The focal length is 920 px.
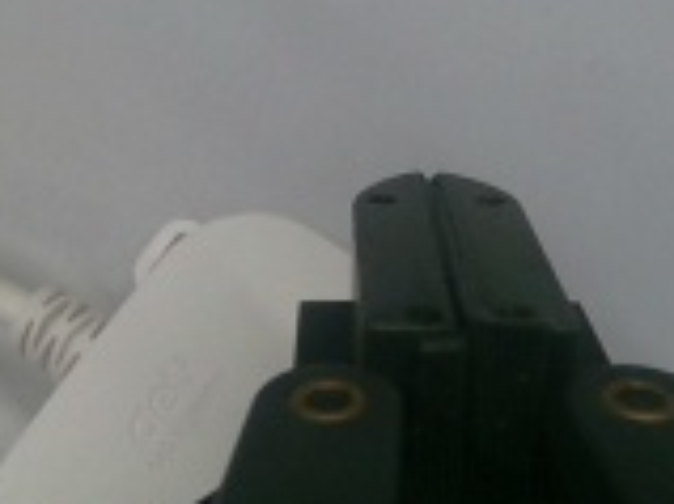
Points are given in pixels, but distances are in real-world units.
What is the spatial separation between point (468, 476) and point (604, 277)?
10.4cm

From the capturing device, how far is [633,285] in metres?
0.174

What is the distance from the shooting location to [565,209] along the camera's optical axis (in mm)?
179

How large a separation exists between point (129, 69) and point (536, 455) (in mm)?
137

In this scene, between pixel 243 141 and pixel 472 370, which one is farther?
pixel 243 141

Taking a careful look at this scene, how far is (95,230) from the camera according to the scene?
17.6 centimetres

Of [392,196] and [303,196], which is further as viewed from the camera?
[303,196]

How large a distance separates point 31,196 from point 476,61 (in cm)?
9.4

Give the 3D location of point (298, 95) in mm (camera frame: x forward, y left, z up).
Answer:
(187, 8, 32)

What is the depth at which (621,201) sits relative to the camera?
7.07 inches

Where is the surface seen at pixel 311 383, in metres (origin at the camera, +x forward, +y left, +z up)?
(0.075, 0.002, -0.010)

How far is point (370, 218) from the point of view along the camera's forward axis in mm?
99

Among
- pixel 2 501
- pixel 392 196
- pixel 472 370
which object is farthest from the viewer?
pixel 2 501

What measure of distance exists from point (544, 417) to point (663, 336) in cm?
10.3

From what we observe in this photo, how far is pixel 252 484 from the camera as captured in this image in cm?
6.3

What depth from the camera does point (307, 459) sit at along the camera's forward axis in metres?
0.066

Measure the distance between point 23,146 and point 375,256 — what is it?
0.115 metres

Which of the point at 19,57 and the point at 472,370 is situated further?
the point at 19,57

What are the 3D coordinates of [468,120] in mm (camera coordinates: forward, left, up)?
(185, -27, 27)

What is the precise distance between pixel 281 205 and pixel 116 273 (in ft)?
0.110

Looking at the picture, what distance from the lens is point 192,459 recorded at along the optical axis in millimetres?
131

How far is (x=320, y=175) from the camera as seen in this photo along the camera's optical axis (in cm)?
18.1

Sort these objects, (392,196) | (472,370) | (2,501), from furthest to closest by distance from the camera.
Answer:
(2,501), (392,196), (472,370)
